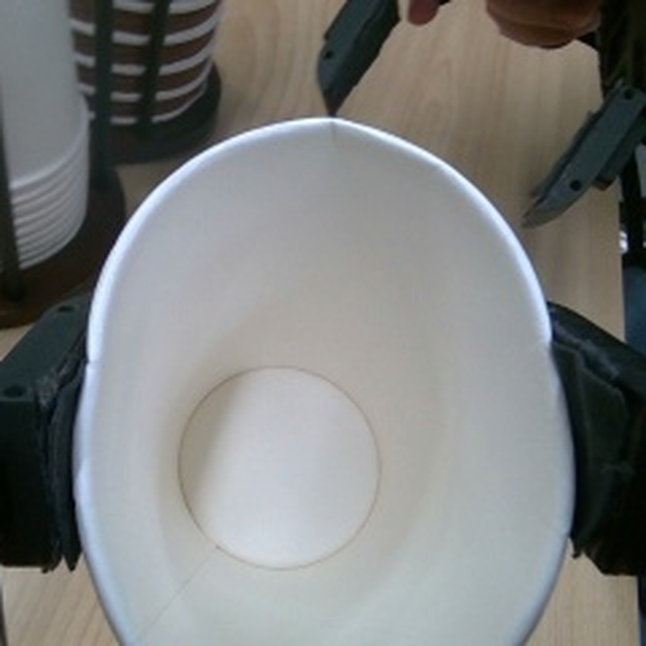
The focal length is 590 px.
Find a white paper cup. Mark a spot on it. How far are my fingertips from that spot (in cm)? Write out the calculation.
Where the fingertips would meet: at (294, 361), depth: about 11.4 cm
White paper cup: at (327, 475), depth: about 13.2 cm
Forward = object depth - fingertip depth = 13.2 - 11.4 = 1.8 cm
Right of the fingertips: about 0.9 cm
Down from the fingertips: about 2.7 cm
Distance = sqrt(forward^2 + right^2 + down^2) = sqrt(1.8^2 + 0.9^2 + 2.7^2) = 3.4 cm
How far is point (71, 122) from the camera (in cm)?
19.2
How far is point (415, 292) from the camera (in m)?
0.099
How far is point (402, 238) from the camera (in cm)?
9.6
